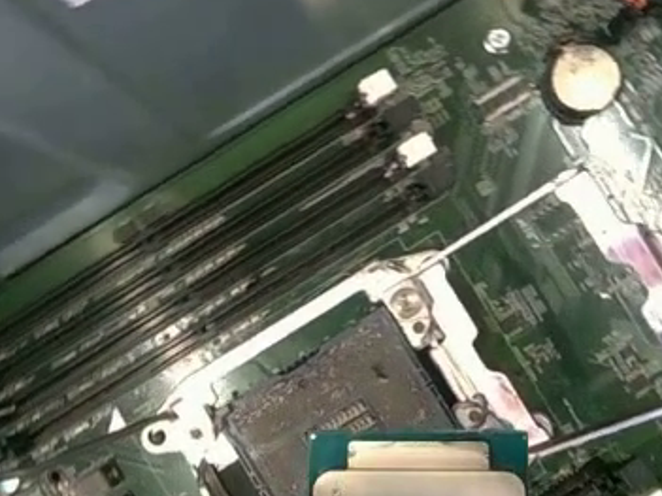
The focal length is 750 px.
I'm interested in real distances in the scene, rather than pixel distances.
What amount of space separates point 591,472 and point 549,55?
4.76 inches

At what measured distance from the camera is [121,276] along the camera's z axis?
0.224 metres

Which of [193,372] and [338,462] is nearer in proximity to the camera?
[338,462]

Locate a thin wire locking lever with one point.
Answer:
(623, 423)

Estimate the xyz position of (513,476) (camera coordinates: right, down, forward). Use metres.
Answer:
(0.037, 0.046, 0.148)

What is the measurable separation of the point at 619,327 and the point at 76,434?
0.162m

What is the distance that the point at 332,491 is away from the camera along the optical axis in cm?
15.0

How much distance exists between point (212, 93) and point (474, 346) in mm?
101

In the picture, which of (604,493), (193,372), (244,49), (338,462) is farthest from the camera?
(193,372)

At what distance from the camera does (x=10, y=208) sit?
0.192m

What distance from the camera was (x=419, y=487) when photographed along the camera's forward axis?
0.149 metres

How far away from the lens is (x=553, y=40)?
218 mm

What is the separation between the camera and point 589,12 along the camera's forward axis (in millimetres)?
219

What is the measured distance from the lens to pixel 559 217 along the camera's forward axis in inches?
8.51

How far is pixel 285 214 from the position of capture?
221 mm

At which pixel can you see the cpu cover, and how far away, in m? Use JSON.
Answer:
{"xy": [640, 257], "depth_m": 0.213}

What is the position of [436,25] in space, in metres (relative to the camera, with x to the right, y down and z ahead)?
(0.032, -0.067, 0.223)

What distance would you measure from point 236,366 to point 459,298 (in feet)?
0.221

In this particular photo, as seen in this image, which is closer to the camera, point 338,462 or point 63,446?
point 338,462
